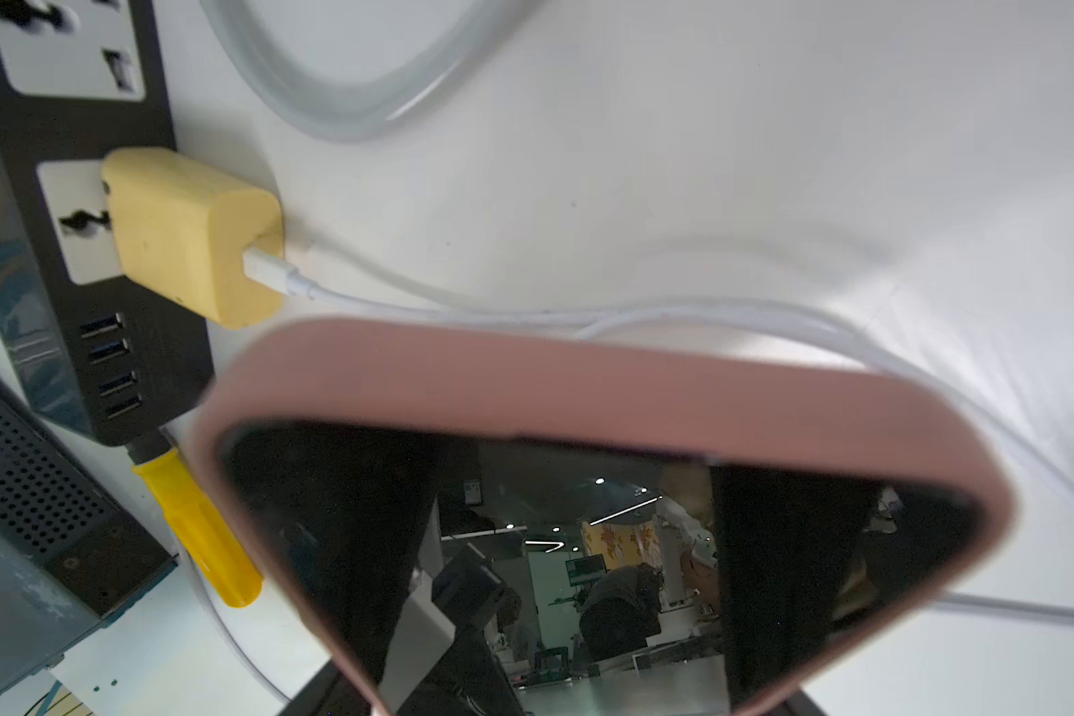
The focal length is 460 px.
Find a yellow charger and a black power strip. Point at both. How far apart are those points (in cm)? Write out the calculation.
Yellow charger: pixel (185, 235), depth ≈ 14.1 cm
Black power strip: pixel (163, 369), depth ≈ 18.5 cm
Gap across the image ≈ 5.6 cm
Depth gap = 18.5 - 14.1 = 4.4 cm
Straight-line distance = √(gap across the image² + depth gap²) = √(5.6² + 4.4²) = 7.1 cm
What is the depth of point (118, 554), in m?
0.28
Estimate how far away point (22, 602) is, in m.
0.29
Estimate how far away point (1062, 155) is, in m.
0.09
